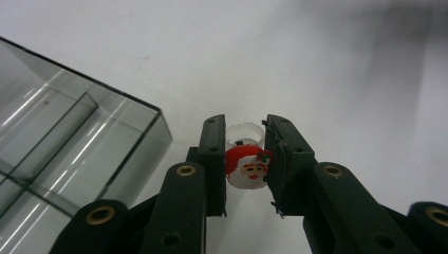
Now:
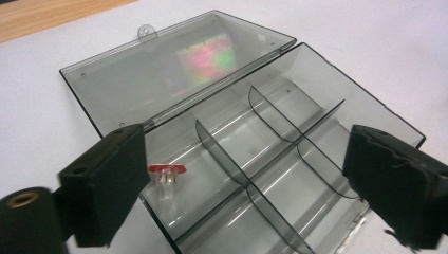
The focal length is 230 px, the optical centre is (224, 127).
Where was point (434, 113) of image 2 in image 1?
[251, 51]
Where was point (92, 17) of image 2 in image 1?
out of view
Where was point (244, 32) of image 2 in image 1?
out of view
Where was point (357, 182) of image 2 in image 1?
on the gripper
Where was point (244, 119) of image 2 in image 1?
out of view
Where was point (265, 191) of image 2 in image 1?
out of view
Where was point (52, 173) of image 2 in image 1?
out of view
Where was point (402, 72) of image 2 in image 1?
[211, 13]
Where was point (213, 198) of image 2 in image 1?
out of view
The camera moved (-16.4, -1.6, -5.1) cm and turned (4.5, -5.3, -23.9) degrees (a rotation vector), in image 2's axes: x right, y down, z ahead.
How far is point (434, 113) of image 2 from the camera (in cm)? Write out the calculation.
Same point in image 1: (251, 51)
Lens distortion: small
With the camera's turn undone = (251, 51) rotated by (-4.5, 5.3, 23.9) degrees = (297, 90)
Disparity in x = 297 - 434 = -137 px
Pixels from centre = 297 - 224 = 73 px
Depth = (focal length × move right - pixels from centre × move ahead) / disparity = (230 × (-16.4) - 73 × (-5.1)) / (-137) = (-3772 - (-372.3)) / (-137) = -3399.7 / (-137) = 24.8 cm
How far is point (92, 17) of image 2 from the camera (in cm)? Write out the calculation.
Same point in image 1: out of view, so can't triangulate
Depth ≈ 25.2 cm
